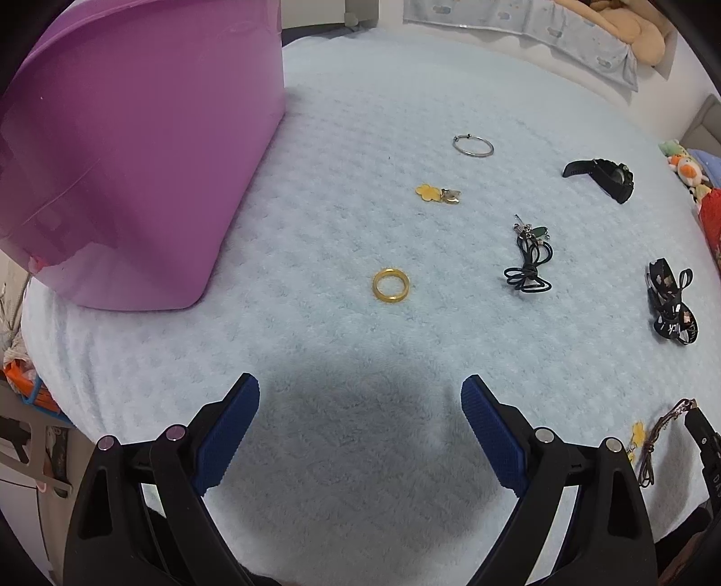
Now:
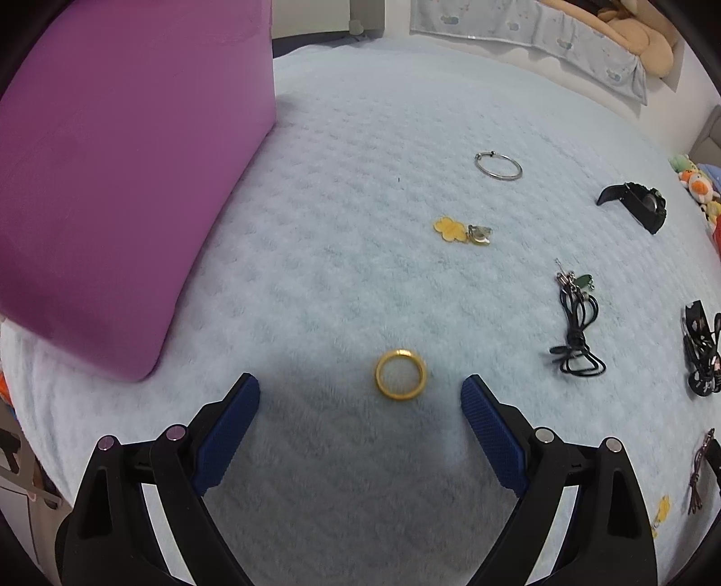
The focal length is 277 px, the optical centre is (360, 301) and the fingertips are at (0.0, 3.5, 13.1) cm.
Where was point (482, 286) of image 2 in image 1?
[451, 229]
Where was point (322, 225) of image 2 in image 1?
[332, 190]
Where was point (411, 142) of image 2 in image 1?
[400, 129]
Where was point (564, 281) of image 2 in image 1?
[521, 230]
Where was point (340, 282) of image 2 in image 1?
[346, 228]
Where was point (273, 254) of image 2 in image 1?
[296, 210]
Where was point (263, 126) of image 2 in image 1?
[274, 116]
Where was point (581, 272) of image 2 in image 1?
[538, 225]
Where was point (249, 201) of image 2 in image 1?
[271, 175]
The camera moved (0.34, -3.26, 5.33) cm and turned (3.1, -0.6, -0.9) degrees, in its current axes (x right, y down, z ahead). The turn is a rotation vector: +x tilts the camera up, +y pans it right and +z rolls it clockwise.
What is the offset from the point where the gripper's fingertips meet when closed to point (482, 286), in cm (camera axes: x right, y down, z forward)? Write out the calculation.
Match in image 1: (451, 229)
Lens distortion: too large to triangulate
Depth by eye ≈ 13.9 cm
Right of the camera ≈ 6.6 cm
Down from the camera ≈ -0.9 cm
Offset = (right, down, depth) - fingertips = (6.6, -0.9, 13.9) - (0.0, 3.5, 13.1) = (6.6, -4.4, 0.8) cm
Between the fingers? no
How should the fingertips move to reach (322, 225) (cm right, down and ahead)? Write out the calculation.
Match in image 1: (332, 190)
Lens distortion: too large to triangulate
Depth by eye ≈ 16.2 cm
Right of the camera ≈ -2.3 cm
Down from the camera ≈ -4.6 cm
Offset = (right, down, depth) - fingertips = (-2.3, -4.6, 16.2) - (0.0, 3.5, 13.1) = (-2.3, -8.1, 3.1) cm
Between the fingers? no
